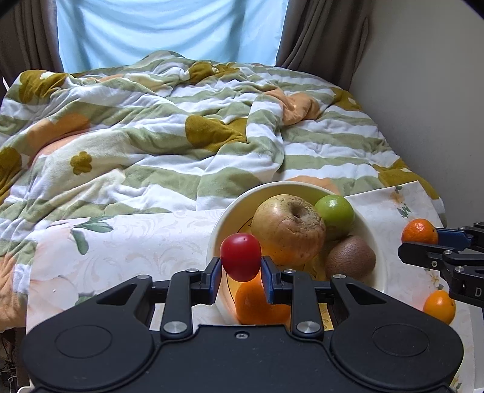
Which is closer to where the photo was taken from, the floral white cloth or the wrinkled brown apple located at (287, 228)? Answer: the wrinkled brown apple
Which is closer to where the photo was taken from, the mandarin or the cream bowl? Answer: the mandarin
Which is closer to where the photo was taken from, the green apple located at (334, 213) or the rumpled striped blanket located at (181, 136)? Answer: the green apple
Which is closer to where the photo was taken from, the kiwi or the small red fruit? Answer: the small red fruit
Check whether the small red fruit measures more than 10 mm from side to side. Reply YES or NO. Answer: YES
